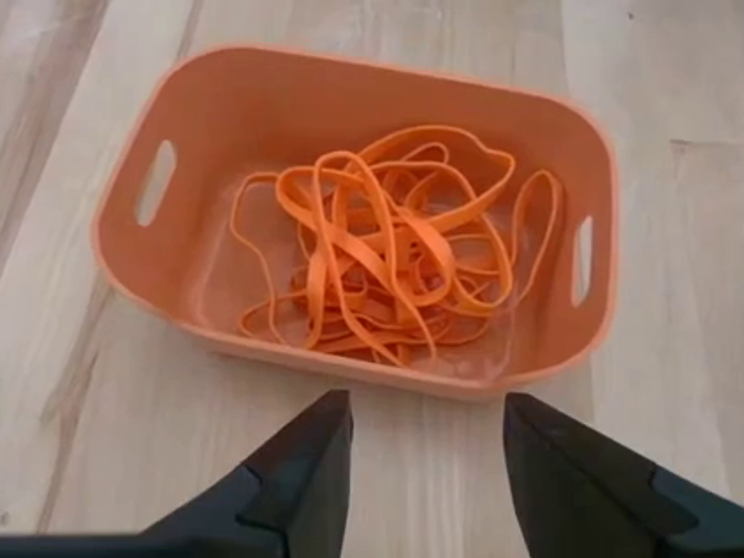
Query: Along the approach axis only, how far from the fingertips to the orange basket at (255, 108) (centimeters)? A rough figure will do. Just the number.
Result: 13
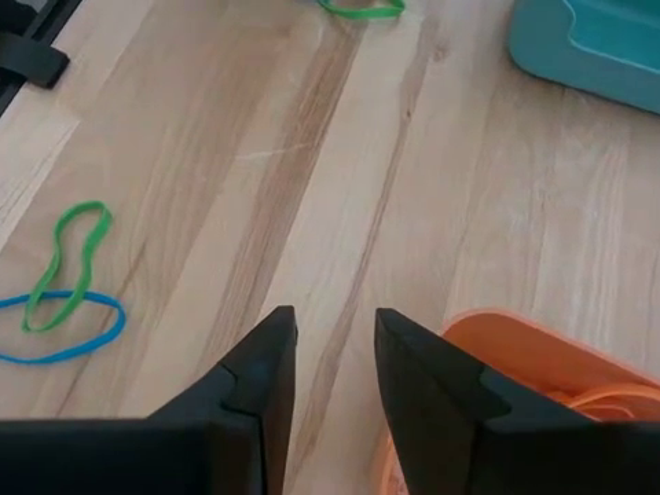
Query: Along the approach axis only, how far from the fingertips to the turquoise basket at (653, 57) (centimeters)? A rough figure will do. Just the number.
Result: 25
